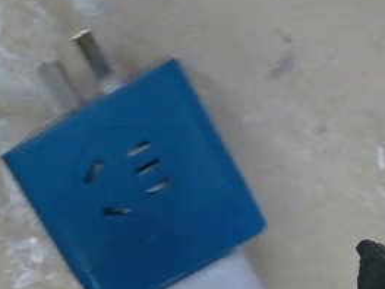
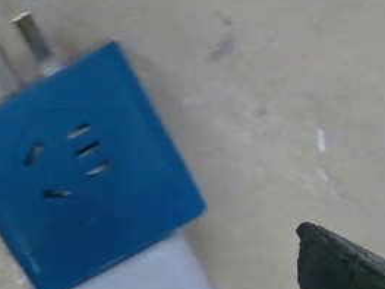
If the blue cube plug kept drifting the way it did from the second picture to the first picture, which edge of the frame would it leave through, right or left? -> Right.
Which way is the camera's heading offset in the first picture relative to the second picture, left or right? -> Left.
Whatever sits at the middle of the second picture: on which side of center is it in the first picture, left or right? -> Right.
